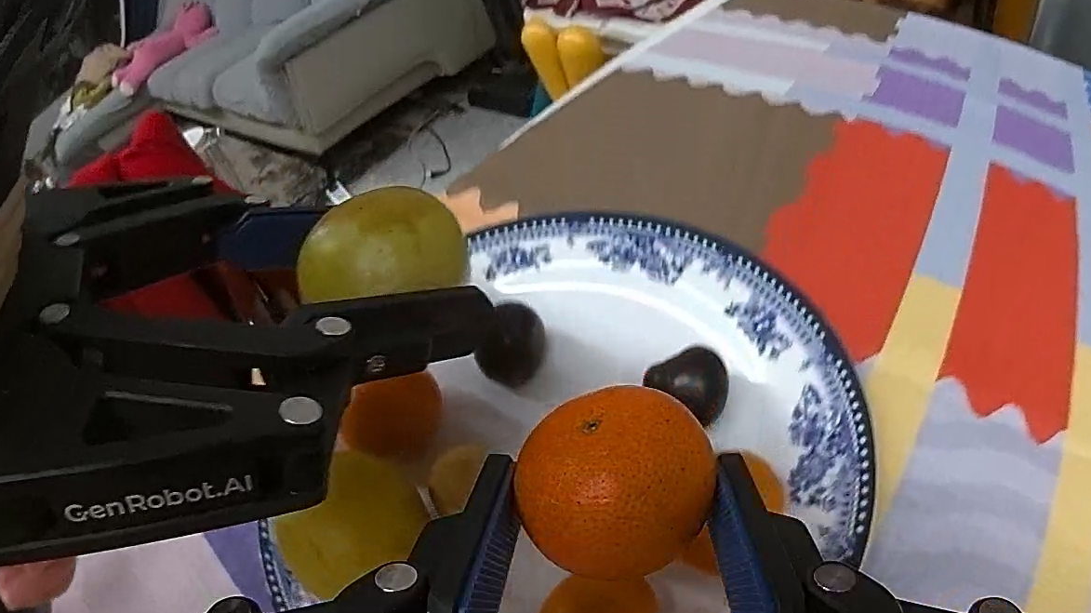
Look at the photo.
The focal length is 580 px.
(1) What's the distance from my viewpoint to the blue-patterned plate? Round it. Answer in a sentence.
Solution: It's about 9 in away.
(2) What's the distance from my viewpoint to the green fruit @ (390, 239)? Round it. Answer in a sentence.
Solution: It's about 5 in away.
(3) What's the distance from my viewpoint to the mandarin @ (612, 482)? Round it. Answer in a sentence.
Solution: It's about 4 in away.
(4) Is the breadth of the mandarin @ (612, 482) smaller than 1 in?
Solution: No
